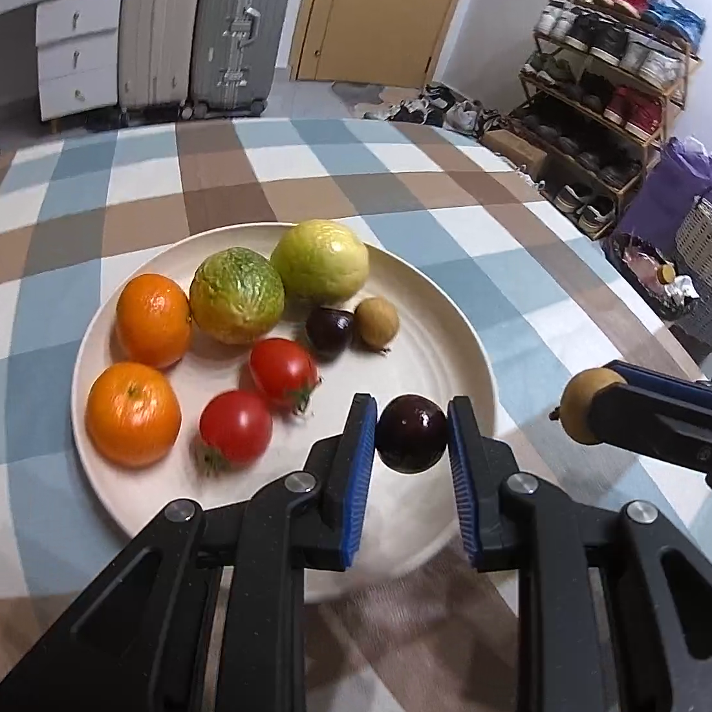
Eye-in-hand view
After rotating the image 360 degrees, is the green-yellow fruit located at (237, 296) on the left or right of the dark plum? Left
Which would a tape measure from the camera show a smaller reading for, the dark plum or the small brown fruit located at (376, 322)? The dark plum
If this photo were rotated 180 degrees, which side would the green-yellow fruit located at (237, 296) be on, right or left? Right
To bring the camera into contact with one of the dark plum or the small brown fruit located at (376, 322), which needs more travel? The small brown fruit
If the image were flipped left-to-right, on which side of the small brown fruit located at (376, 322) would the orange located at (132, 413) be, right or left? Right
